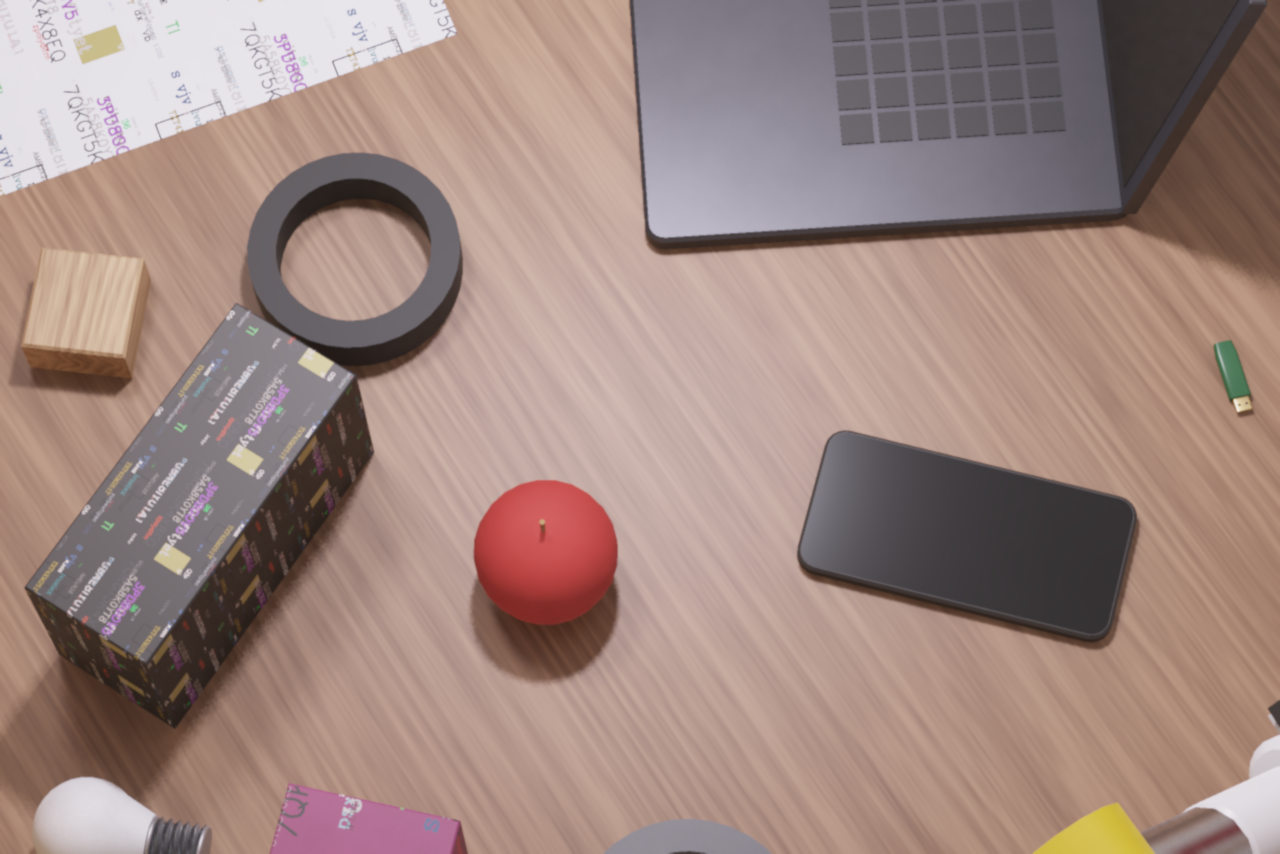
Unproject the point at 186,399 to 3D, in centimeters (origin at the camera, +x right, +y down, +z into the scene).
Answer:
(-20.8, -1.3, 174.2)

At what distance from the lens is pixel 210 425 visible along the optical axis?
5.699 ft

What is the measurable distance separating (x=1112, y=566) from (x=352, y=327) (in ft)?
1.255

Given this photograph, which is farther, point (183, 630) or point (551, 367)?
point (551, 367)

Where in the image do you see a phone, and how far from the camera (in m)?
(967, 536), 1.808 m

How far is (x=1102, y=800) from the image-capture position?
176.8cm

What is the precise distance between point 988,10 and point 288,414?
42.7 centimetres

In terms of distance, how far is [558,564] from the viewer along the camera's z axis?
69.01 inches

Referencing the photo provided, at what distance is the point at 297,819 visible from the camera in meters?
1.643

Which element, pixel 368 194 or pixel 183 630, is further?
pixel 368 194

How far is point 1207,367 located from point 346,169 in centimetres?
43.2

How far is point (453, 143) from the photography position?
6.226ft

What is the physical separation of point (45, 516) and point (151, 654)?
159 millimetres

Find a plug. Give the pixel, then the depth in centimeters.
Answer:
(1233,375), 183.8 centimeters

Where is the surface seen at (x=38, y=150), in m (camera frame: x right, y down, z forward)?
(-0.301, -0.138, 1.900)

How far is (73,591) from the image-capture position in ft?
5.607

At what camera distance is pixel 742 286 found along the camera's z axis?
1867mm

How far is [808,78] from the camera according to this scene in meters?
1.894

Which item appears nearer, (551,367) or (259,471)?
(259,471)
